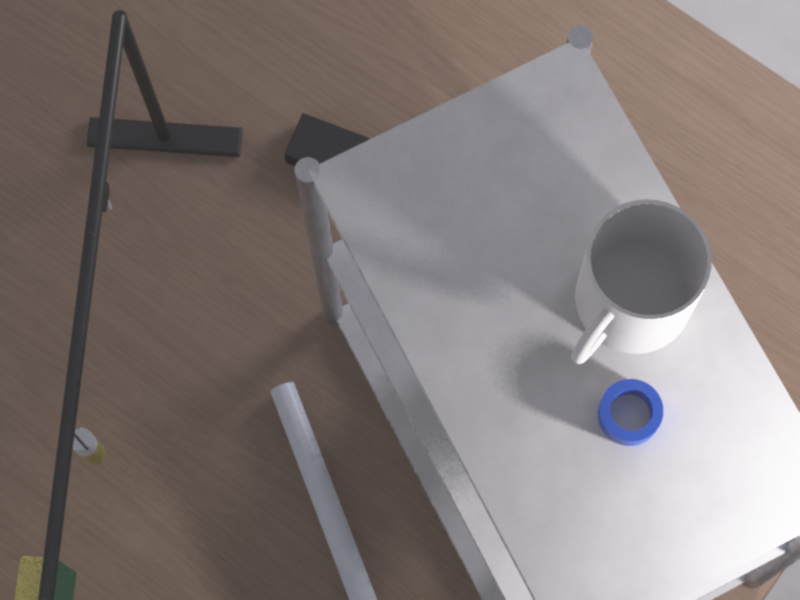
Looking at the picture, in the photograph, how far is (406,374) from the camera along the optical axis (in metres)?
1.684

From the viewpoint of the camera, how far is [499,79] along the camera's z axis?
1.524 metres

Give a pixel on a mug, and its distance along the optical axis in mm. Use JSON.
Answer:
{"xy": [640, 278], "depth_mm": 1475}

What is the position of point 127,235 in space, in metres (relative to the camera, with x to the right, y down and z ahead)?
(-0.281, -0.067, 1.966)

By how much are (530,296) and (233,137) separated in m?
0.597

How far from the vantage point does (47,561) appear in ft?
5.107

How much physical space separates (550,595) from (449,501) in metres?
0.463

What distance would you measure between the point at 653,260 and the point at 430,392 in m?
0.202

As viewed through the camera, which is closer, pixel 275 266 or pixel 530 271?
pixel 530 271

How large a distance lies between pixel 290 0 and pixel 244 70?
0.305ft

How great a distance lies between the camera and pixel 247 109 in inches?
78.78

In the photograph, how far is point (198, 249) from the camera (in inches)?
77.21

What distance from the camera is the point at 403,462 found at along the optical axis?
1.901 metres

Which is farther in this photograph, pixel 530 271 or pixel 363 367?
pixel 363 367

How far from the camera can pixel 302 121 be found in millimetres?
1966

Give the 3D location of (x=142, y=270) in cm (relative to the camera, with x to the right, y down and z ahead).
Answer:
(-26.4, -3.0, 195.6)

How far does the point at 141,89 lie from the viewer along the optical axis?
1.841 meters

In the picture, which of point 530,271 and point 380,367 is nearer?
point 530,271
